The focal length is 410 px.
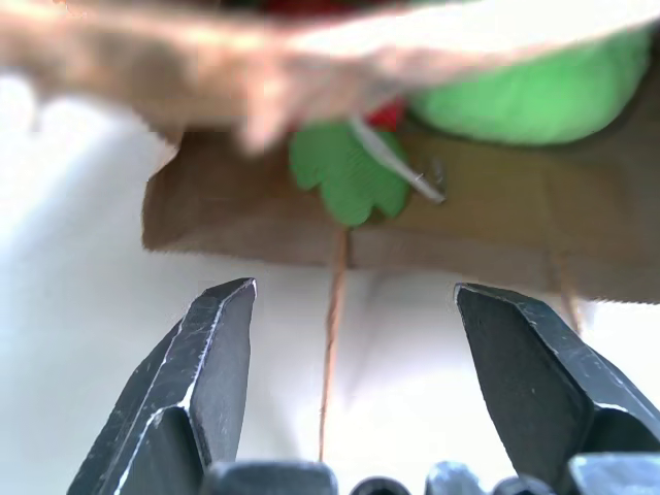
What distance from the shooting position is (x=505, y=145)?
164 mm

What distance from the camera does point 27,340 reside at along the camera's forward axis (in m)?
0.144

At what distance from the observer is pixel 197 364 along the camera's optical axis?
63 millimetres

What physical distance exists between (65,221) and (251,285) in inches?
4.40

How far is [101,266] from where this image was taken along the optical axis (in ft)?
0.498

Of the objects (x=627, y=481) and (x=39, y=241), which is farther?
(x=39, y=241)

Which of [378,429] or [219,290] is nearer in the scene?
[219,290]

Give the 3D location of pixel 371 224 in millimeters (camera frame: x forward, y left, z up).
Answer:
(149, -17, 9)

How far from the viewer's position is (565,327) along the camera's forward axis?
0.072 meters

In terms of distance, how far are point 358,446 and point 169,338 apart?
3.04 inches

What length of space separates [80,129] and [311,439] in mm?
168

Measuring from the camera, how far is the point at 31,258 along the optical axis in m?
0.158

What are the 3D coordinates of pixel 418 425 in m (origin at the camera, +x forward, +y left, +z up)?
(0.123, -0.029, -0.054)

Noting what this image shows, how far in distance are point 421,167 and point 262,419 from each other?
108 mm

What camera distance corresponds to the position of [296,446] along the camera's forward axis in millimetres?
121

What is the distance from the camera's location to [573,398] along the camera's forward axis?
0.201 feet

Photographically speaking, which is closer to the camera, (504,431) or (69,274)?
(504,431)
